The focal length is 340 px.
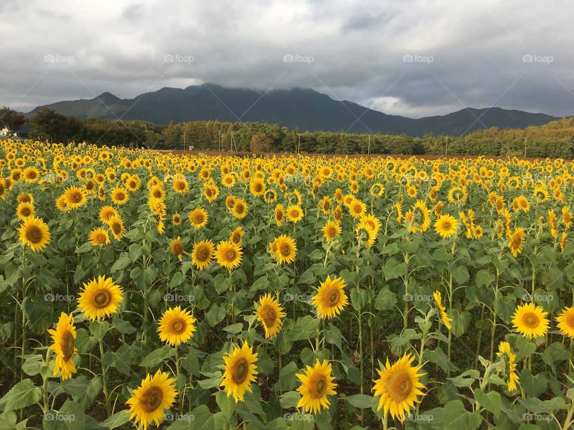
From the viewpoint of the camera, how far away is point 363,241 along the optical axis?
4.71 meters

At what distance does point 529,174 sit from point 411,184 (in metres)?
9.09

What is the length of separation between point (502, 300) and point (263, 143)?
54823 millimetres

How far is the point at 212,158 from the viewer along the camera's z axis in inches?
805

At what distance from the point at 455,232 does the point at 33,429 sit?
460 cm

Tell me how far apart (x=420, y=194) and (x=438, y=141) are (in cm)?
5834

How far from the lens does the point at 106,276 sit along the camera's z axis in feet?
15.9

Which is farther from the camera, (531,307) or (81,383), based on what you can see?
(531,307)

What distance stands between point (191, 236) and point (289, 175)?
631 centimetres

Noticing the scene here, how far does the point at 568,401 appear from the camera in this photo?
3.97 m

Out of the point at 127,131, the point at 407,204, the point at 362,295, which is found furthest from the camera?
the point at 127,131

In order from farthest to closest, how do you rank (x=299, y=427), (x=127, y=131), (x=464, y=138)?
(x=464, y=138), (x=127, y=131), (x=299, y=427)

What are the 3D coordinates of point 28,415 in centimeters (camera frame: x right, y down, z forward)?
(-284, 220, 376)

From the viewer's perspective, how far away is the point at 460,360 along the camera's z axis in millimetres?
5074

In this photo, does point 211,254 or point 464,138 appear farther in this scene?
point 464,138

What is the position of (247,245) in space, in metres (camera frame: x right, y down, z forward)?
(-0.70, 0.55, 6.17)

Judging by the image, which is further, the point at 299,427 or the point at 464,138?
the point at 464,138

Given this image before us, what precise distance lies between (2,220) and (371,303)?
19.5ft

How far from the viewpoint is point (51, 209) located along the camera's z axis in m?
7.39

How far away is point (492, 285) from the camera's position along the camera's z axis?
5.09 m

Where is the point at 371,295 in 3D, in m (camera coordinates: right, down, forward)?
(1.14, 1.09, 4.63)

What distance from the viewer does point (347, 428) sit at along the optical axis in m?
3.81

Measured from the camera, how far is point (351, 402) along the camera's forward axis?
2273 millimetres
